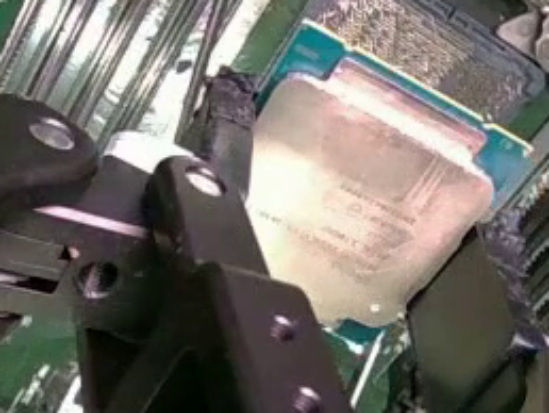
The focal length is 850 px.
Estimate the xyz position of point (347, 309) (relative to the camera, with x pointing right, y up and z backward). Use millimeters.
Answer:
(14, -19, -157)

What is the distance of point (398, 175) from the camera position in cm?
14.1

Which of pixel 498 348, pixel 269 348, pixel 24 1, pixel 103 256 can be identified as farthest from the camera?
pixel 24 1

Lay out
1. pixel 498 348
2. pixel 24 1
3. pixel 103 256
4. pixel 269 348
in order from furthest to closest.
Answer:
pixel 24 1, pixel 498 348, pixel 103 256, pixel 269 348

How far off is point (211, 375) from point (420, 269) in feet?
0.257

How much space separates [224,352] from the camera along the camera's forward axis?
0.080m

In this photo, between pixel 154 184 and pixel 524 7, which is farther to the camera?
pixel 524 7

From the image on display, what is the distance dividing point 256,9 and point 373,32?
2.5 centimetres

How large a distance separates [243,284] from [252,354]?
1.1 cm

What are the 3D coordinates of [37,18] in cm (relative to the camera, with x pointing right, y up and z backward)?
(-5.0, 4.0, -18.1)

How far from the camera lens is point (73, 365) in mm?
229

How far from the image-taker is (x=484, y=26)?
0.179 meters

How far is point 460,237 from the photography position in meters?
0.148

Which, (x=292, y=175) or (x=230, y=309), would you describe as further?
(x=292, y=175)

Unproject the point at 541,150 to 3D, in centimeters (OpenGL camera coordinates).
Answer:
(6.0, 1.3, -19.1)

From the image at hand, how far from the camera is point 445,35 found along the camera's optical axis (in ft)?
0.586

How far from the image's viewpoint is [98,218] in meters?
0.103

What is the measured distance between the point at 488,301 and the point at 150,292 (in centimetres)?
5.8

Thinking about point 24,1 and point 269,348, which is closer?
point 269,348

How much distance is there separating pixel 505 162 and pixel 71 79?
0.316ft

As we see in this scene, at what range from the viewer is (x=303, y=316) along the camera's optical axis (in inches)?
3.48

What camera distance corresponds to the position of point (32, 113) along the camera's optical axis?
10.8 cm

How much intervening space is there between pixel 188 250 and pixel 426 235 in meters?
0.063
